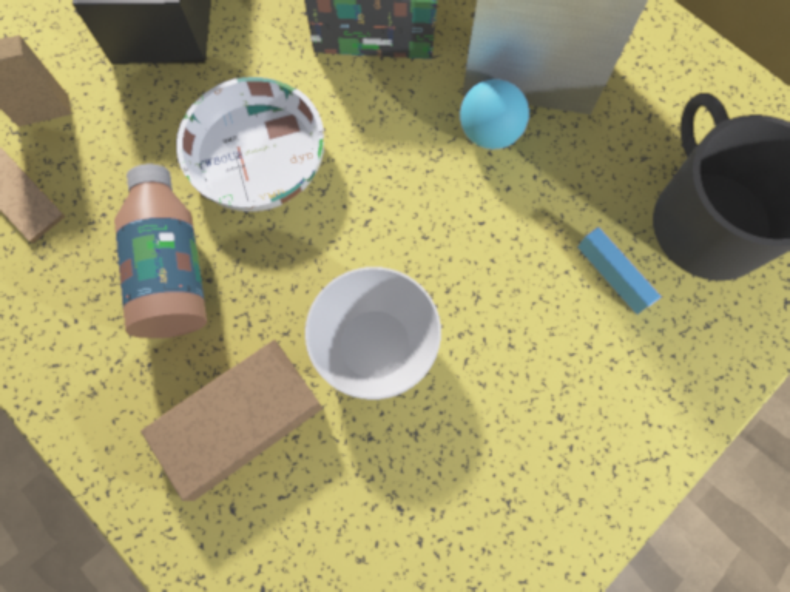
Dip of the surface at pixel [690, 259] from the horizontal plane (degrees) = 87°
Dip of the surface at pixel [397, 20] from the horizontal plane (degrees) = 90°
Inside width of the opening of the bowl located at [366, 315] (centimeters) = 8.5 centimetres
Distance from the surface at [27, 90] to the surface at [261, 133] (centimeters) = 17.1 centimetres
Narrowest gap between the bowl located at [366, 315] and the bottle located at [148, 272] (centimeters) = 7.2 centimetres
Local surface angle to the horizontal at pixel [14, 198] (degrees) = 0°
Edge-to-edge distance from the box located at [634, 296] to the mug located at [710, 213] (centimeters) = 3.6 centimetres
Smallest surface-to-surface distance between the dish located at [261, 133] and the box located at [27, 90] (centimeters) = 10.1 centimetres
